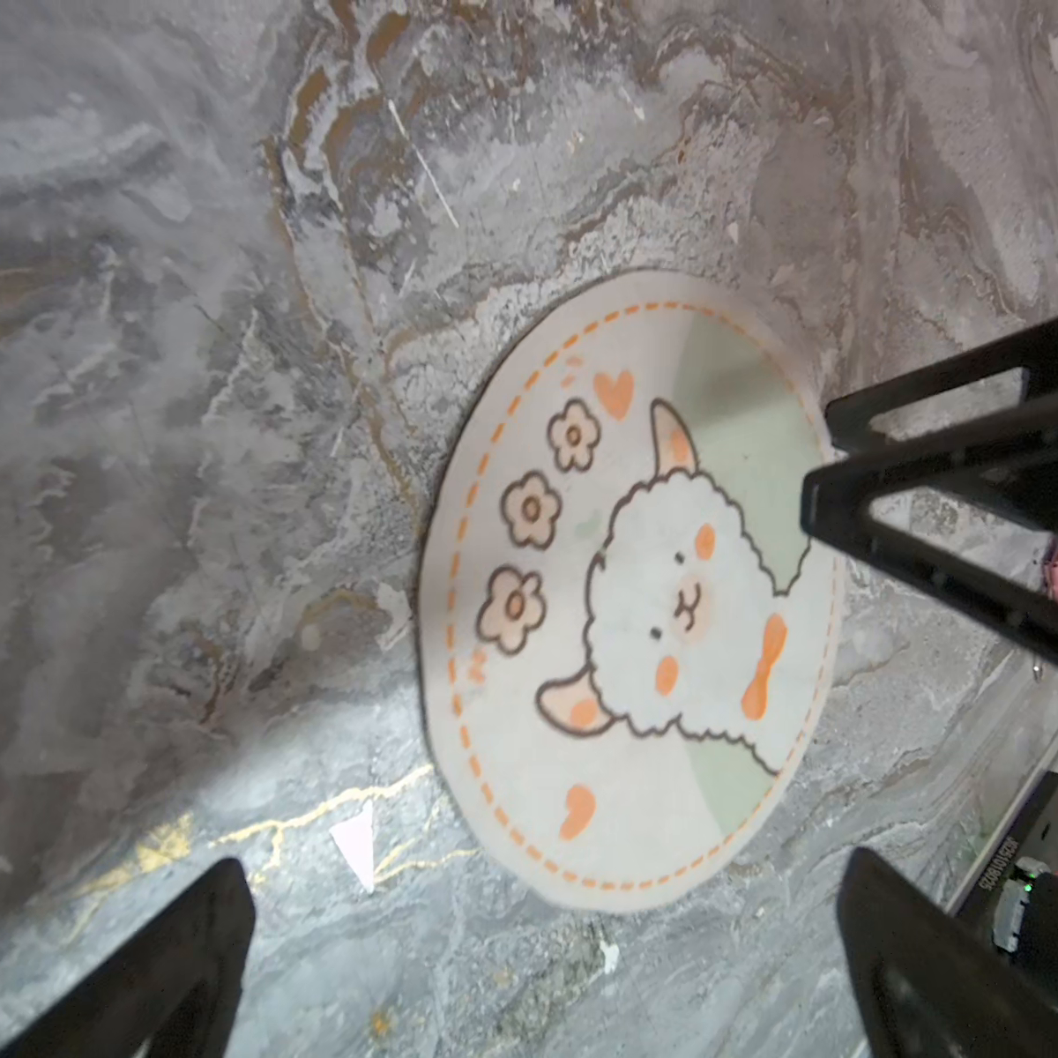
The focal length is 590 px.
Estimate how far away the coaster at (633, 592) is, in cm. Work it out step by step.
Actual span ≈ 17.6 cm
Opposite edges: (620, 276), (640, 908)
Span in pixels = sqrt((640 - 620)^2 + (908 - 276)^2) = 632 px
Distance = focal length * actual span / span in pixels = 590 * 17.6 / 632 = 16.4 cm
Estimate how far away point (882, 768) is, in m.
0.26
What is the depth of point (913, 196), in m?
0.25
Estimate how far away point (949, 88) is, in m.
0.26
